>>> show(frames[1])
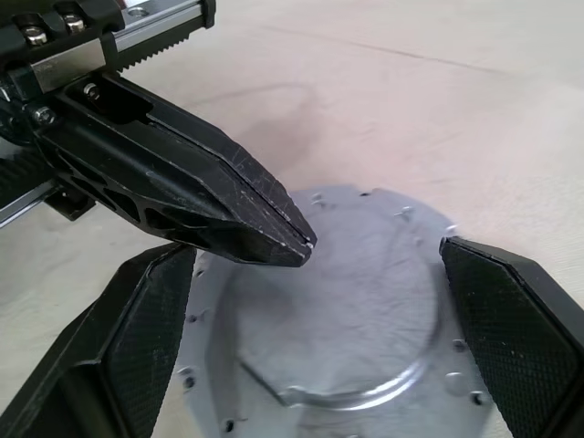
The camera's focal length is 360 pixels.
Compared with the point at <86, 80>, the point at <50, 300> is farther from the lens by 5.5 cm.
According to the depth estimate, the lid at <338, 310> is 9.3 cm from the camera.
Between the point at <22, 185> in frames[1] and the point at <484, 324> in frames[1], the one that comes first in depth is the point at <484, 324> in frames[1].
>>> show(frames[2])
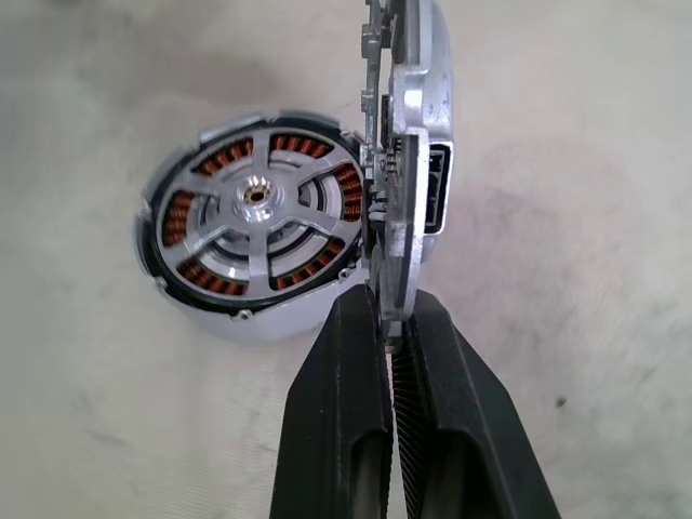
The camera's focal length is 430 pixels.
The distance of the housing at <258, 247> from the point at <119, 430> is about 8.0 cm.
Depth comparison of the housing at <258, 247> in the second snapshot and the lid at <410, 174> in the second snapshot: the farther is the housing.
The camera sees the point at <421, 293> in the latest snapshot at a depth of 8.3 cm.
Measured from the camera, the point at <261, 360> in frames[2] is 15.0 cm away.
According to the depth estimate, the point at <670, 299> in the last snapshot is 14.2 cm from the camera.
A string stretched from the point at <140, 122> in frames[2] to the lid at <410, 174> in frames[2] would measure 19.6 cm.
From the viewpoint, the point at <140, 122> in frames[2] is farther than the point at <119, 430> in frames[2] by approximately 7.2 cm.
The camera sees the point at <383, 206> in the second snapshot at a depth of 9.0 cm.
